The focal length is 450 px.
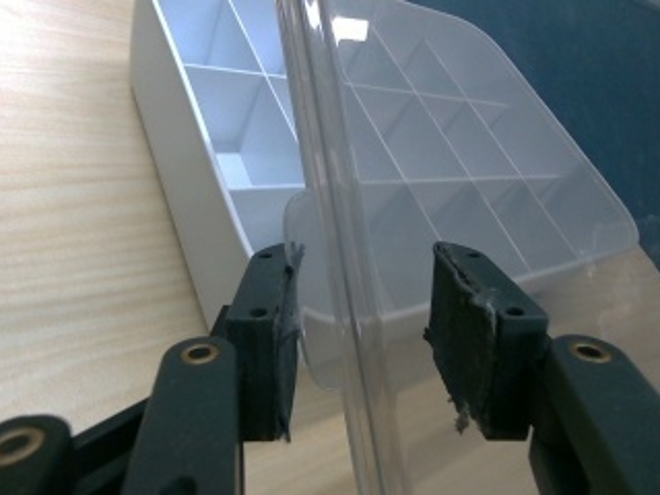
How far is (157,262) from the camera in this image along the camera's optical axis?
223 millimetres

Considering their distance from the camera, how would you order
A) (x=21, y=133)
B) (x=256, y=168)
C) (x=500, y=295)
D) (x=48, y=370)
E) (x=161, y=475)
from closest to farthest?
(x=161, y=475) < (x=500, y=295) < (x=48, y=370) < (x=21, y=133) < (x=256, y=168)

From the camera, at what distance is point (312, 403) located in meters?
0.223

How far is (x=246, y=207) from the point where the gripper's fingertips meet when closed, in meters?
0.107

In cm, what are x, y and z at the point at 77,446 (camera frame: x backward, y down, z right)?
(-6.0, 2.7, -3.4)

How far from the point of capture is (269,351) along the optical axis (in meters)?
0.073

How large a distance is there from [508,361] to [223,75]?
0.712 ft

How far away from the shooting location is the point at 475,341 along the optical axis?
80mm

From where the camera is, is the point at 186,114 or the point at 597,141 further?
the point at 597,141

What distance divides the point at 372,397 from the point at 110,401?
0.130 m

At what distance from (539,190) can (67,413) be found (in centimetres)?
22.1

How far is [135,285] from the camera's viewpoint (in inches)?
8.33

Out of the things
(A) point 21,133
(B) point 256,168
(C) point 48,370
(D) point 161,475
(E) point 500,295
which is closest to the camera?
(D) point 161,475

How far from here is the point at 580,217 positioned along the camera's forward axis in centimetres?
21.7

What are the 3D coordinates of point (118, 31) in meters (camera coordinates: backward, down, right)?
(-0.296, -0.143, -0.141)

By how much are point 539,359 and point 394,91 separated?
0.448 feet

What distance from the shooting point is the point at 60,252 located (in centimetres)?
20.3

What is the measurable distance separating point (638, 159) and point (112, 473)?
0.280 metres

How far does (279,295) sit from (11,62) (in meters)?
0.255

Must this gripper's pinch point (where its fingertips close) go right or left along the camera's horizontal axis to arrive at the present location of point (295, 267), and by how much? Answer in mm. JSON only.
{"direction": "left", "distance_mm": 18}

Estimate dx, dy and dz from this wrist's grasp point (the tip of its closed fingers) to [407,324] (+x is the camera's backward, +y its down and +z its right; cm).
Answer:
(-1.5, 1.5, 1.3)

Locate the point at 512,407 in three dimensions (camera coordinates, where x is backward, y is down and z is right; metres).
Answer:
(-0.076, 0.027, 0.031)

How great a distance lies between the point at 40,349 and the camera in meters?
0.179

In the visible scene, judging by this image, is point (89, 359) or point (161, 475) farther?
point (89, 359)

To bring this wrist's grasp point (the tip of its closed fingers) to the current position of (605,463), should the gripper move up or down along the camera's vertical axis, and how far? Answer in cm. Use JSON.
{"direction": "down", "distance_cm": 1.7}

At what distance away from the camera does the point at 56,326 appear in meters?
0.186

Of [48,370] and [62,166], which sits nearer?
[48,370]
